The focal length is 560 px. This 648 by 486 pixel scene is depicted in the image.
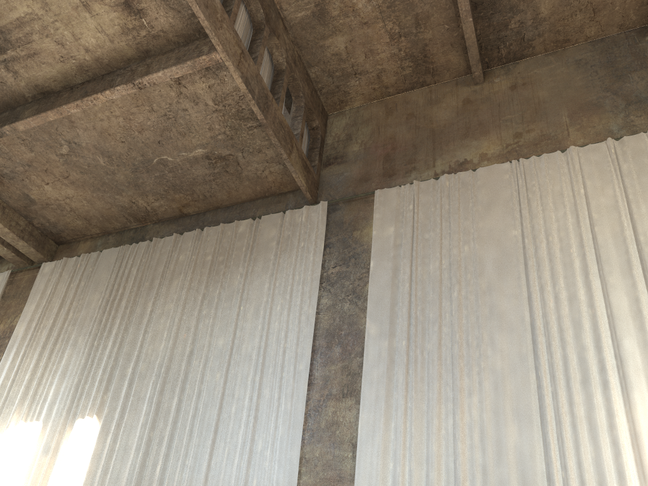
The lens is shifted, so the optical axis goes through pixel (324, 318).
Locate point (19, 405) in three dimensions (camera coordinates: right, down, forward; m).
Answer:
(-6.25, 1.79, 11.42)

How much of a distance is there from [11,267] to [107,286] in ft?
13.6

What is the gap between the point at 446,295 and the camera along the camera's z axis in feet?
29.0

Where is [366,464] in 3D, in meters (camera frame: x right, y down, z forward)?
(0.60, 2.08, 7.90)

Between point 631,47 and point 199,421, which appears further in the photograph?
point 631,47

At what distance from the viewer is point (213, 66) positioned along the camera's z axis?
9.41 meters

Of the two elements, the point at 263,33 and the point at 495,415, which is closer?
the point at 495,415

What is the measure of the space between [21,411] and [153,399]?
337 cm

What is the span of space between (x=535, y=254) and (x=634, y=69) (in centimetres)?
432

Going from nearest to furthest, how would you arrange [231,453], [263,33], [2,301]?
[231,453]
[263,33]
[2,301]

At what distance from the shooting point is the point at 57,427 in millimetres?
10700

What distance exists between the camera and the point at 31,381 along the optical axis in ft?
38.5

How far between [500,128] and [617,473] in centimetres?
660

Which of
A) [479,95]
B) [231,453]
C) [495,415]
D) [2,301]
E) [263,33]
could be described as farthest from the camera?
[2,301]

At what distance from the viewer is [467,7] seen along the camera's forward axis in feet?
32.8

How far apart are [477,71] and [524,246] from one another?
440cm

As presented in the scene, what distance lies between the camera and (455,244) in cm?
922

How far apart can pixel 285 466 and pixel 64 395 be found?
5362 millimetres

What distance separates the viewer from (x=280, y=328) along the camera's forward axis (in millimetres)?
9780

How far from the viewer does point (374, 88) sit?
12.0 meters

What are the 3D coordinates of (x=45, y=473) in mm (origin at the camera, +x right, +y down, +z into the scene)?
(-5081, 2834, 10137)

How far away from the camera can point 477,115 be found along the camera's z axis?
10.8 m

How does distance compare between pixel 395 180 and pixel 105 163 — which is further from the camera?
pixel 105 163
